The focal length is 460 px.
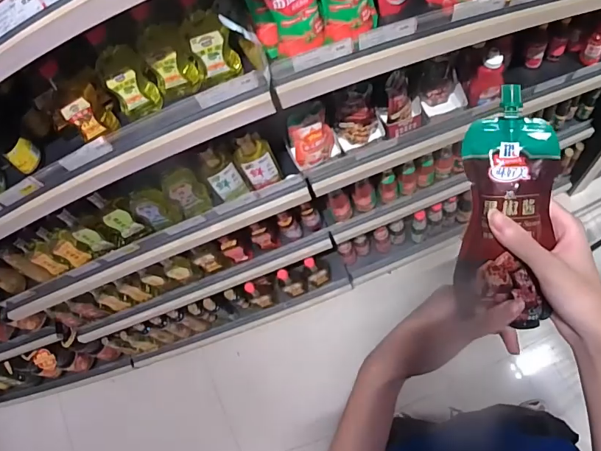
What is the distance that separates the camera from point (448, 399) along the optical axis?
1357 mm

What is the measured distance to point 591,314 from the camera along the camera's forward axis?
0.30 metres

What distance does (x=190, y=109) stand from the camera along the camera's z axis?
2.160 ft

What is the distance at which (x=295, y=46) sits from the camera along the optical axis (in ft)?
2.04

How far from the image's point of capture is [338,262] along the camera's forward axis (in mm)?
1544

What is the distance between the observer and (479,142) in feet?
1.07

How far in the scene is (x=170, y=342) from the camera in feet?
5.35

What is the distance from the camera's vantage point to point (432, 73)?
891 mm

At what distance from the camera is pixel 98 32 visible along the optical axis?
518mm
